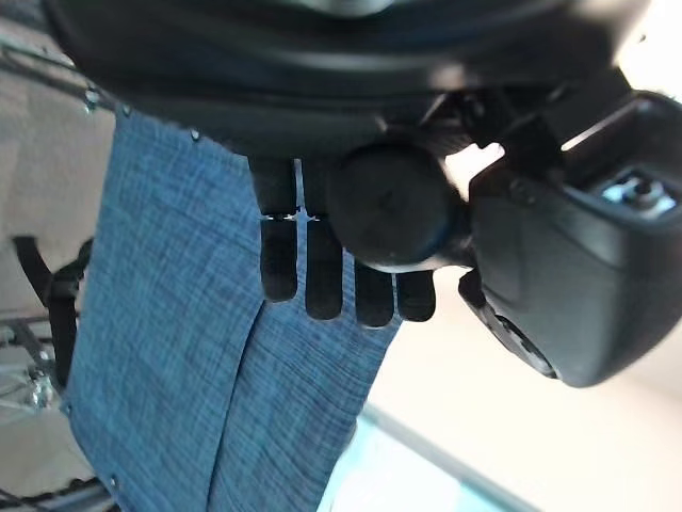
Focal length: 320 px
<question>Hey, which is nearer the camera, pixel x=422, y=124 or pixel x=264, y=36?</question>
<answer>pixel x=264, y=36</answer>
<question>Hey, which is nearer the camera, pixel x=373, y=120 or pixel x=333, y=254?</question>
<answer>pixel x=373, y=120</answer>
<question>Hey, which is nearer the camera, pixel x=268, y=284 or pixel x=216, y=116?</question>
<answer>pixel x=216, y=116</answer>
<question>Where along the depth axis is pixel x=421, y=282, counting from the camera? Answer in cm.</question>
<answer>14.0 cm</answer>
